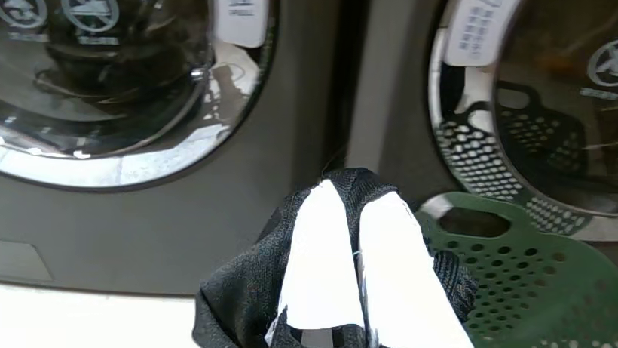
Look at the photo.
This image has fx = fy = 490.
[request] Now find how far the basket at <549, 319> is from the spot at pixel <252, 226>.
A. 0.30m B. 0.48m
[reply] B
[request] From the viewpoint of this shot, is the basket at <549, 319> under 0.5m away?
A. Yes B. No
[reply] B
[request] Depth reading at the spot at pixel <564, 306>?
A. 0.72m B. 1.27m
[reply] A
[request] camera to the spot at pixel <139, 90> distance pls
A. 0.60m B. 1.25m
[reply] A
